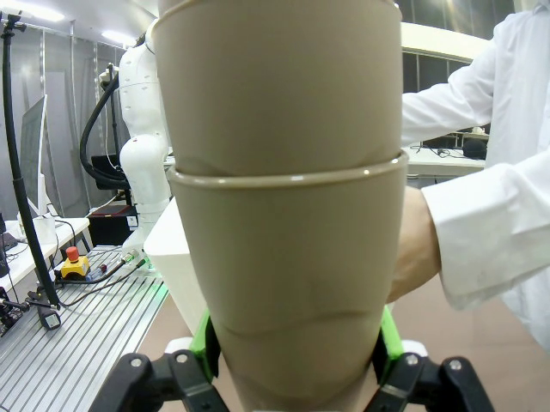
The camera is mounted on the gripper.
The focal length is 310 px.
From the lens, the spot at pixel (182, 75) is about 0.06 metres away.
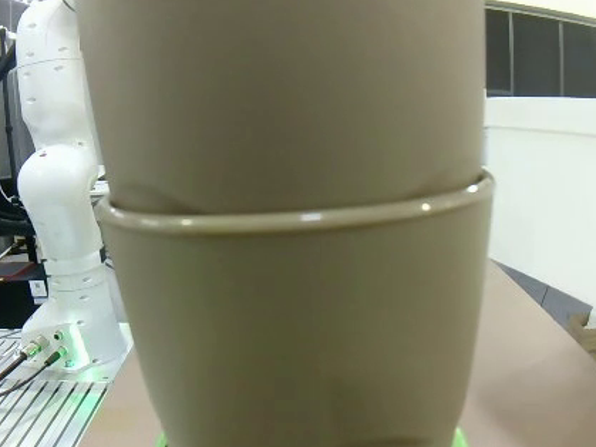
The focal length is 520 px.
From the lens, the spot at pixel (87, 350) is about 0.82 metres away.
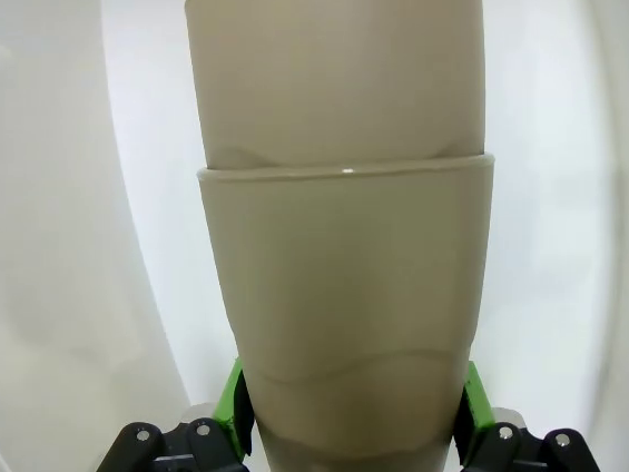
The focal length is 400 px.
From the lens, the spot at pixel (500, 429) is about 0.09 metres away.
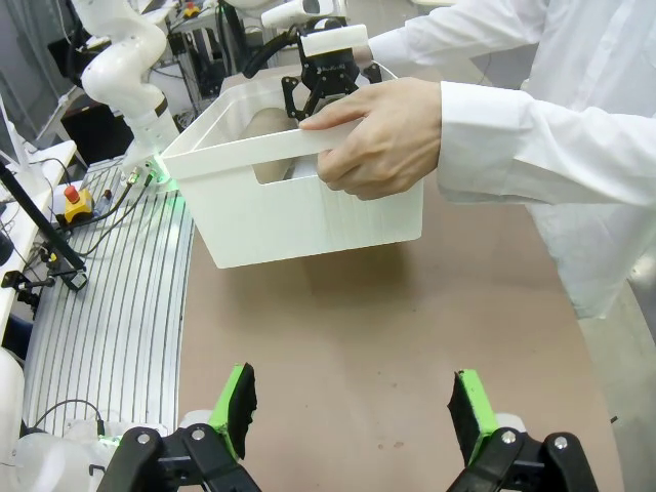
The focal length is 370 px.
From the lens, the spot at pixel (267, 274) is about 0.57 metres away.
